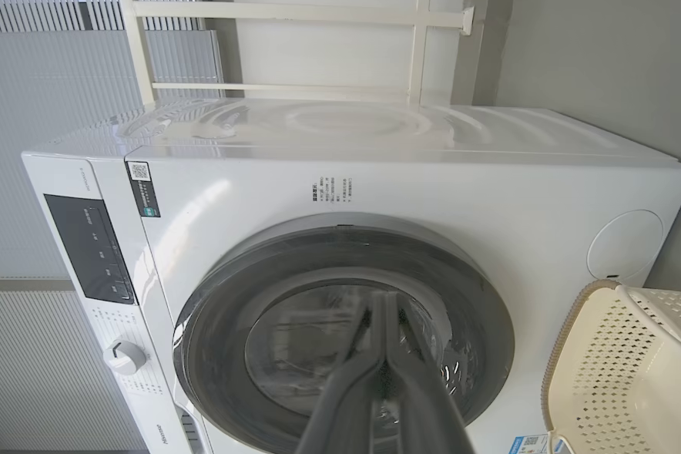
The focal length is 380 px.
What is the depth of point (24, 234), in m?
1.293
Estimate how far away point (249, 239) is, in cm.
44.2
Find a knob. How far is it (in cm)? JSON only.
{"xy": [122, 354], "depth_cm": 51.9}
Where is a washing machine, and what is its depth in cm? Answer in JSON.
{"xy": [242, 210], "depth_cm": 43.0}
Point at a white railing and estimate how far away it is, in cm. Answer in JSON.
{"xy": [417, 17], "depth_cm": 96.3}
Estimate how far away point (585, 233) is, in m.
0.474
